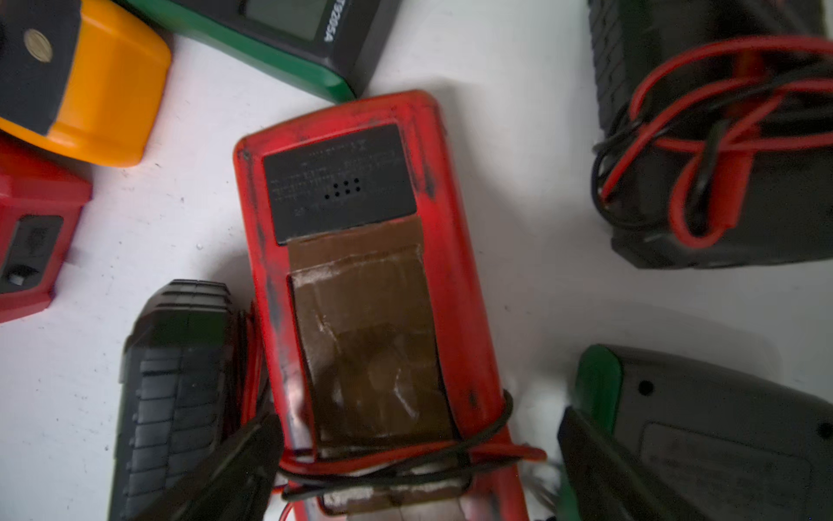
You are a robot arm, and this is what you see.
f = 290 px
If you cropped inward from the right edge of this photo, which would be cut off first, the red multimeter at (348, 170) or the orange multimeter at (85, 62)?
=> The red multimeter
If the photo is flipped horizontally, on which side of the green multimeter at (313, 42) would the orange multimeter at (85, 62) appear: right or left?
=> Right
